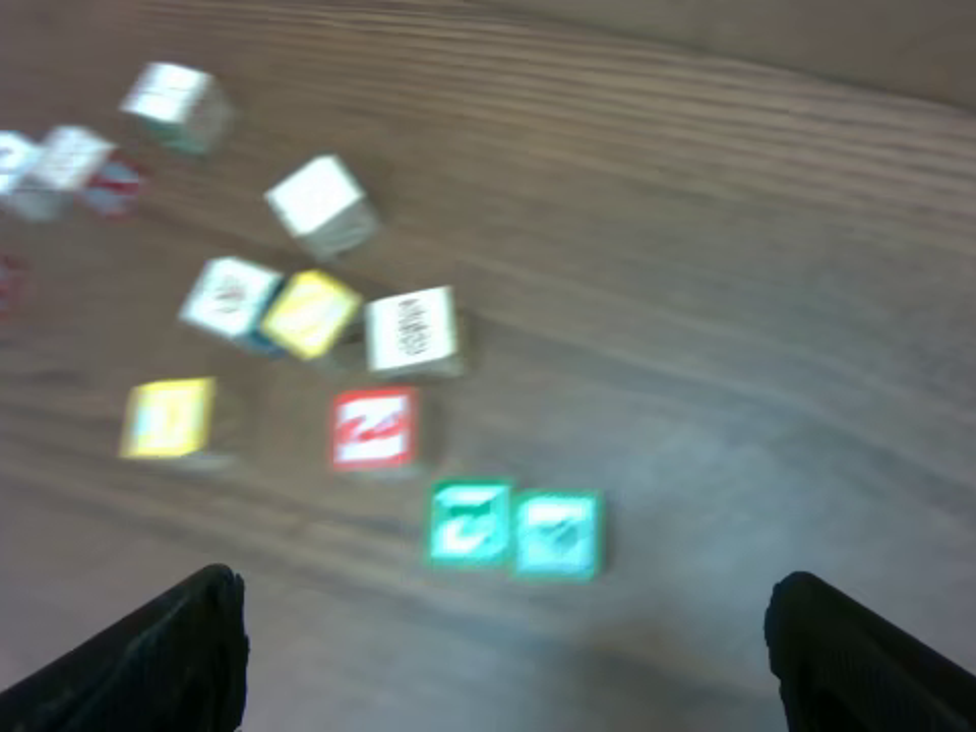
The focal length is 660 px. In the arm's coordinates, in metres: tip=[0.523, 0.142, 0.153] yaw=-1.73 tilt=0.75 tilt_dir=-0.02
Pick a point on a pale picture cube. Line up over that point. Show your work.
Pale picture cube: at (318, 202)
Spot straight below the gripper: (579, 588)
Offset right in the image ≈ -0.109 m
Offset up in the image ≈ 0.158 m
Image right, in the arm's axes = (cos(yaw), sin(yaw)) = (cos(-1.73), sin(-1.73)) = (-0.159, -0.987)
Image up, in the arm's axes = (-sin(yaw), cos(yaw)) = (0.987, -0.159)
Move = offset right × image right + offset up × image up = -0.109 × (-0.159, -0.987) + 0.158 × (0.987, -0.159) = (0.173, 0.082) m
Goal = tip + move = (0.523, 0.142) + (0.173, 0.082) = (0.696, 0.224) m
Length of the move = √(0.173² + 0.082²) = 0.191 m
Lined up already (within 0.02 m)? 0.191 ≥ 0.02, so no
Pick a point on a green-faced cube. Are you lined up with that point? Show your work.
Green-faced cube: at (558, 517)
Spot straight below the gripper: (579, 588)
Offset right in the image ≈ -0.005 m
Offset up in the image ≈ 0.024 m
Image right, in the arm's axes = (cos(yaw), sin(yaw)) = (cos(-1.73), sin(-1.73)) = (-0.159, -0.987)
Image up, in the arm's axes = (-sin(yaw), cos(yaw)) = (0.987, -0.159)
Move = offset right × image right + offset up × image up = -0.005 × (-0.159, -0.987) + 0.024 × (0.987, -0.159) = (0.024, 0.001) m
Goal = tip + move = (0.523, 0.142) + (0.024, 0.001) = (0.547, 0.143) m
Length of the move = √(0.024² + 0.001²) = 0.024 m
Lined up (within 0.02 m)? 0.024 ≥ 0.02, so no
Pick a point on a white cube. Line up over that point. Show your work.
White cube: at (413, 324)
Spot straight below the gripper: (579, 588)
Offset right in the image ≈ -0.062 m
Offset up in the image ≈ 0.098 m
Image right, in the arm's axes = (cos(yaw), sin(yaw)) = (cos(-1.73), sin(-1.73)) = (-0.159, -0.987)
Image up, in the arm's axes = (-sin(yaw), cos(yaw)) = (0.987, -0.159)
Move = offset right × image right + offset up × image up = -0.062 × (-0.159, -0.987) + 0.098 × (0.987, -0.159) = (0.107, 0.046) m
Goal = tip + move = (0.523, 0.142) + (0.107, 0.046) = (0.630, 0.188) m
Length of the move = √(0.107² + 0.046²) = 0.116 m
Lined up already (within 0.02 m)? 0.116 ≥ 0.02, so no
